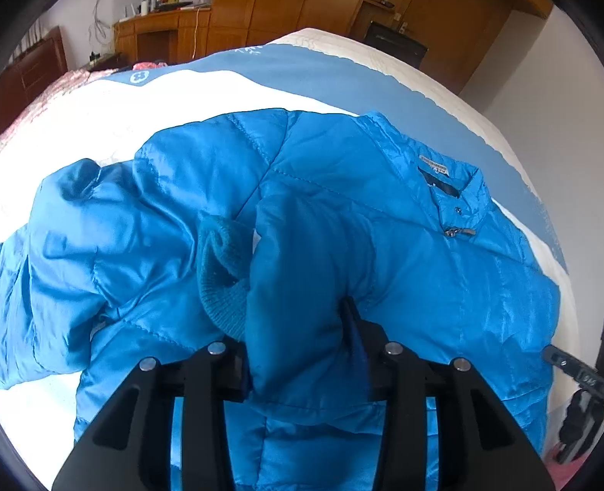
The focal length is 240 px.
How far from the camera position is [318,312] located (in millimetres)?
102

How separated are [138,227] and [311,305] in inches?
3.69

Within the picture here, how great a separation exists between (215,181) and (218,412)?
4.89 inches

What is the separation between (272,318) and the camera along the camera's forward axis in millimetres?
86

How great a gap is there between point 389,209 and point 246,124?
0.13 m

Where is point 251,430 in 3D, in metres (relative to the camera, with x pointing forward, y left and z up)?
(0.083, 0.023, -0.085)

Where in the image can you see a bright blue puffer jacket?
[417,246]

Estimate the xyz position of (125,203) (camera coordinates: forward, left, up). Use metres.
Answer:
(0.101, 0.094, 0.023)

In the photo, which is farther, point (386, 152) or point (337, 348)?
point (386, 152)

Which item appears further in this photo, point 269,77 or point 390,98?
point 390,98

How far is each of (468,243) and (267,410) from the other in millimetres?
211

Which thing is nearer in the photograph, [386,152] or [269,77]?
[386,152]

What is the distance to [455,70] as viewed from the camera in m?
1.49

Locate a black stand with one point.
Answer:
(578, 376)

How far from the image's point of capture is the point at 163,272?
10.3 centimetres

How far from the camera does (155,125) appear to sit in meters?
0.17

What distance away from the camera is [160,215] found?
11.2 centimetres

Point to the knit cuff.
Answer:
[222,272]

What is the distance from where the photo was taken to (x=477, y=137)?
0.43 meters

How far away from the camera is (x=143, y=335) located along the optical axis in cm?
8.8
